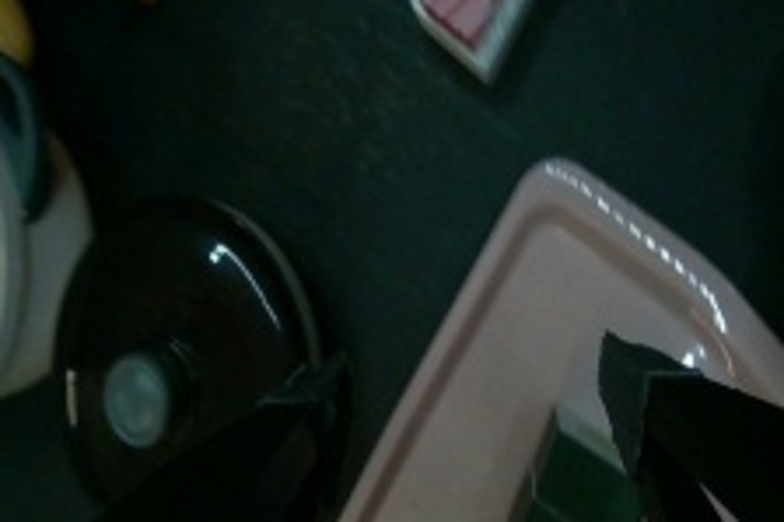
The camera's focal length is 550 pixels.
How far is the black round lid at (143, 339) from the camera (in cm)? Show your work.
True size ≈ 9.9 cm
Edge pixels: (64, 391), (279, 252)
Size in pixels = √((279 − 64)² + (391 − 252)²) = 256 px
Depth = focal length × true size / size in pixels = 550 × 9.9 / 256 = 21.3 cm
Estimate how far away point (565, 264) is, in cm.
22.1
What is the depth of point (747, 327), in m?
0.209
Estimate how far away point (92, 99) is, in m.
0.245
